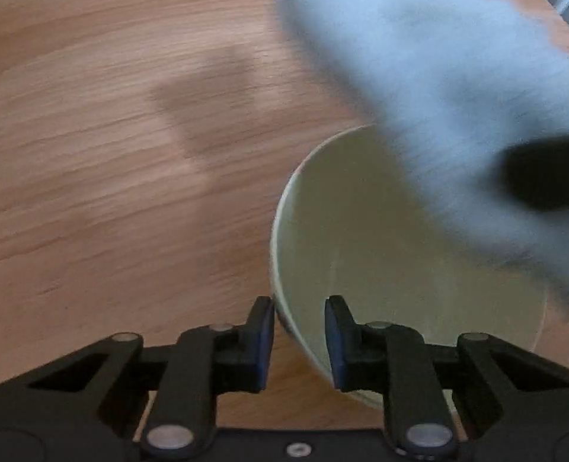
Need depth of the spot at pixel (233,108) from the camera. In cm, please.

I'd estimate 29.5 centimeters.

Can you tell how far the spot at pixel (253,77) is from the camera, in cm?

30.8 centimeters, roughly.

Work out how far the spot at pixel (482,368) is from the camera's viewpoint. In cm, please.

Close to 7.8 centimeters.

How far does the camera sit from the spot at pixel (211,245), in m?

It's 0.256 meters away.

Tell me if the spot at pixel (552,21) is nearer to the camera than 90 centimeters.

yes

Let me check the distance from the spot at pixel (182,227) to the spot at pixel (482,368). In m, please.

It's about 0.203 meters.

